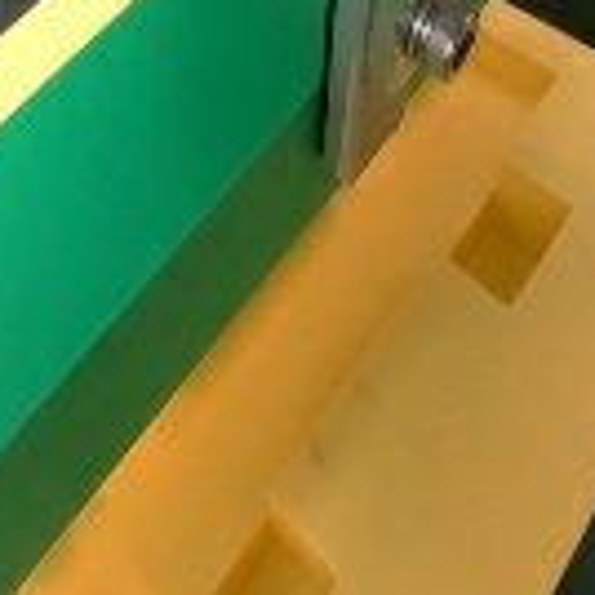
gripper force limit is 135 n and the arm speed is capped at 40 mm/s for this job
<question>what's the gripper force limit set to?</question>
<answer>135 n</answer>
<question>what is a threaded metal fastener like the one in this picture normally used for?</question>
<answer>holding parts together</answer>
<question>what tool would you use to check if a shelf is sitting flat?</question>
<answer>a spirit level</answer>
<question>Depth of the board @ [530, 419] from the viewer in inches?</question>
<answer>6.8 inches</answer>
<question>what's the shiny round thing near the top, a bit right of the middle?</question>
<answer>a metal screw or bolt</answer>
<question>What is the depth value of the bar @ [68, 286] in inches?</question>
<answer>4.6 inches</answer>
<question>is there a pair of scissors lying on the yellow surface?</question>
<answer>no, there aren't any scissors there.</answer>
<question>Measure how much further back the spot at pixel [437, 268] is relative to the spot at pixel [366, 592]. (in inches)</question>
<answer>1.3 inches</answer>
